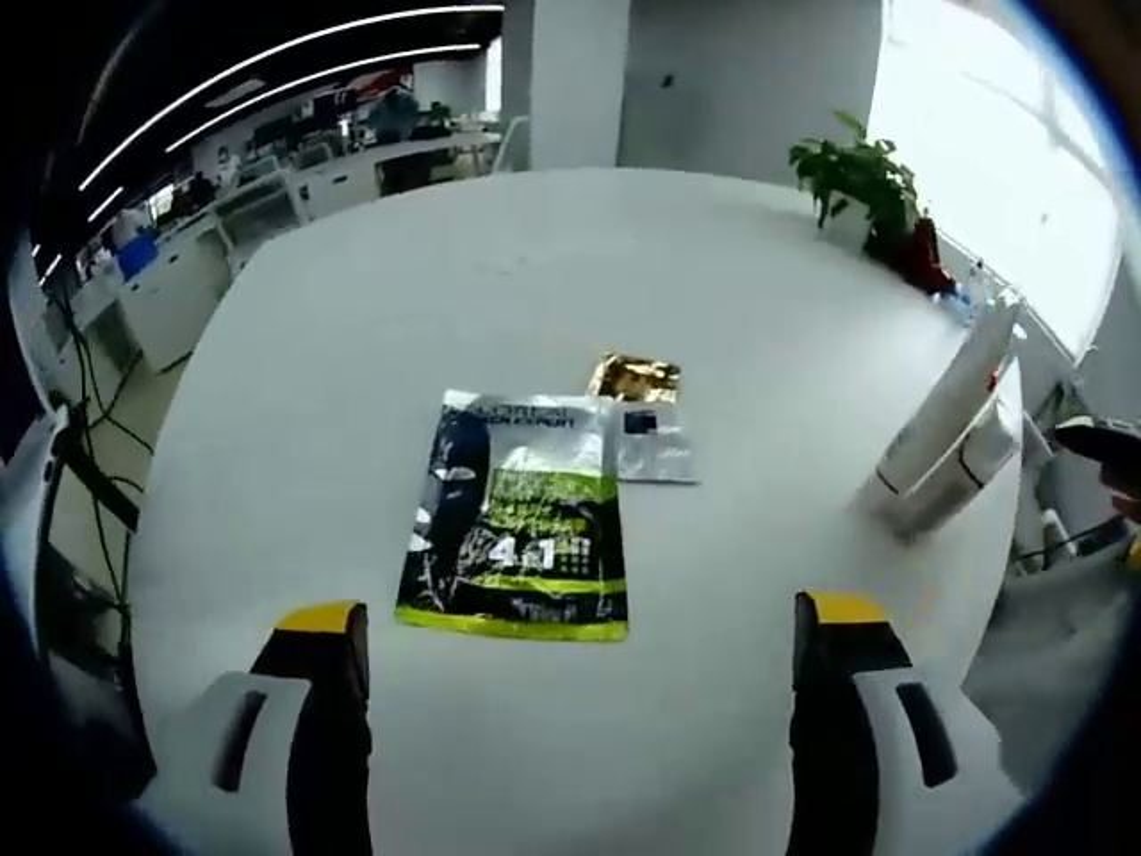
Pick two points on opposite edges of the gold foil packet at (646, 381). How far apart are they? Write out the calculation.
True size ≈ 6.4 cm
Opposite edges: (594, 373), (676, 386)
Size in pixels = √((676 - 594)² + (386 - 373)²) = 83 px
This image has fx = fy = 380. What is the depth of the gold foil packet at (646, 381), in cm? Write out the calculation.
Depth = focal length · true size / size in pixels = 380 · 6.4 / 83 = 29.3 cm
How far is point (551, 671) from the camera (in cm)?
15.1
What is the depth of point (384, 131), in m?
2.329
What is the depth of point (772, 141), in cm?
176.8
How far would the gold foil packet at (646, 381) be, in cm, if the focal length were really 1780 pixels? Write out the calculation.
Depth = focal length · true size / size in pixels = 1780 · 6.4 / 83 = 137.3 cm
